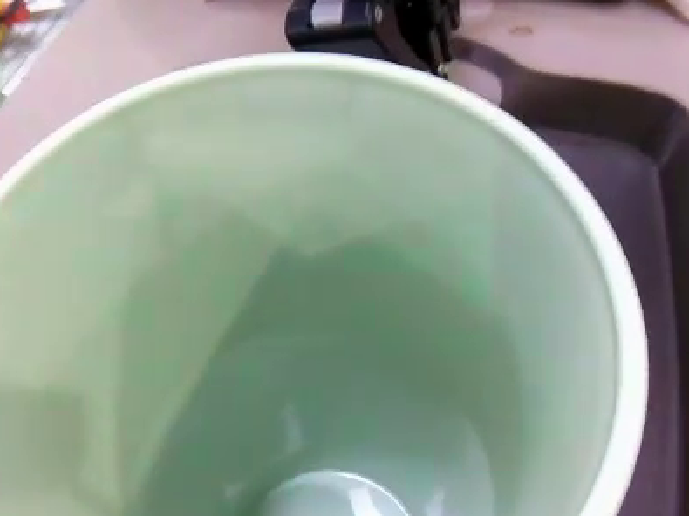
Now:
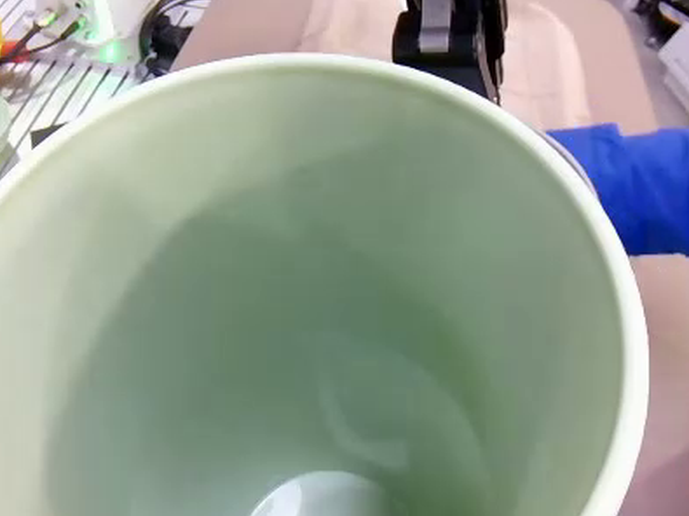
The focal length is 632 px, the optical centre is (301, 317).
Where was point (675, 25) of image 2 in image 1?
out of view
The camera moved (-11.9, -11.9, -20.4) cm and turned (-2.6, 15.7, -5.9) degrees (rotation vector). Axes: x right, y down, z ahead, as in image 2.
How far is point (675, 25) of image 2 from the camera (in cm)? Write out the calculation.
Same point in image 1: out of view, so can't triangulate
Depth ≈ 237.5 cm
